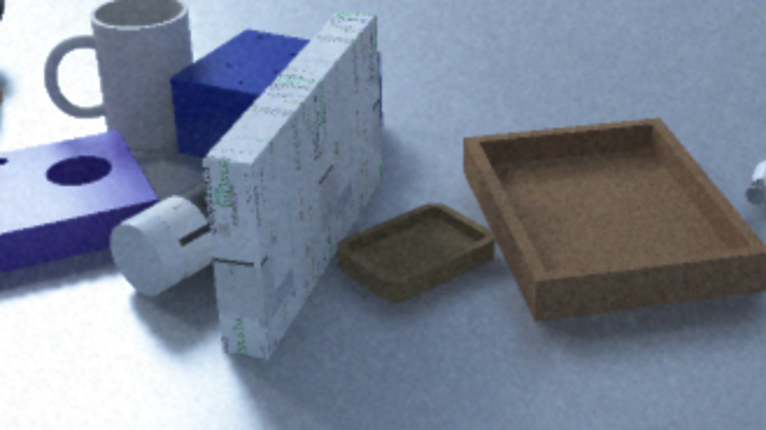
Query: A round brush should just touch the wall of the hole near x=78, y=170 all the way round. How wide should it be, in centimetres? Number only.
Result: 4.1
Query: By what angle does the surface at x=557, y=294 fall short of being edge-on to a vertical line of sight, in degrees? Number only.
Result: 0
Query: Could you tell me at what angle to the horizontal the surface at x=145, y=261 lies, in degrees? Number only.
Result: 90
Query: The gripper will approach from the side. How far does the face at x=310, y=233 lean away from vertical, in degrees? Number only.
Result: 0
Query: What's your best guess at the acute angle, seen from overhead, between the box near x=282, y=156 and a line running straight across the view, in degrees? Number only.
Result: 73
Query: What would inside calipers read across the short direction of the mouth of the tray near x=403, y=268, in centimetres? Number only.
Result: 4.9
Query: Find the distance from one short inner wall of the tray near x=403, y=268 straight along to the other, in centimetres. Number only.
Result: 7.1
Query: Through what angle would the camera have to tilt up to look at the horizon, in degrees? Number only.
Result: 30
